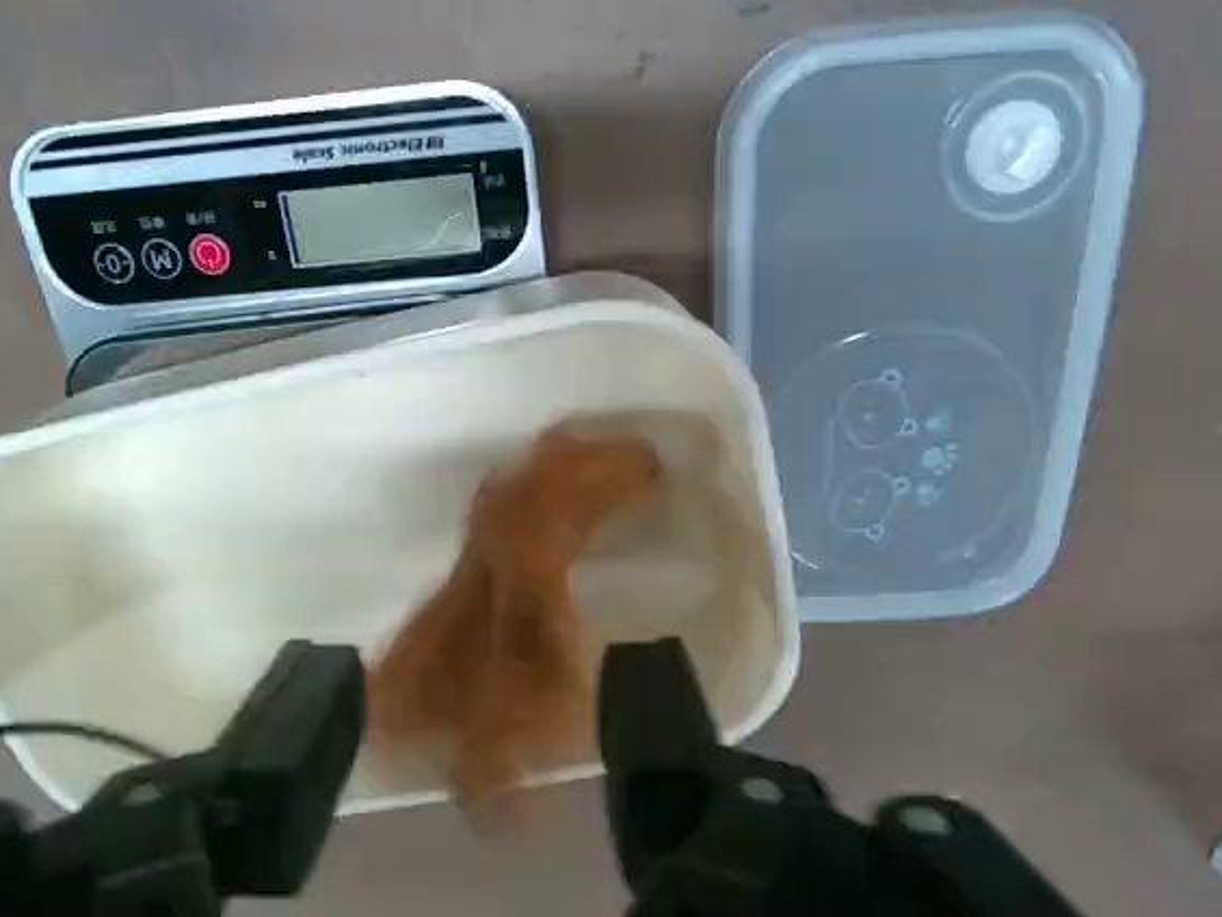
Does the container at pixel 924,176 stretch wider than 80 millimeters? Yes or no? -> Yes.
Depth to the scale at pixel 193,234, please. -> 235 millimeters.
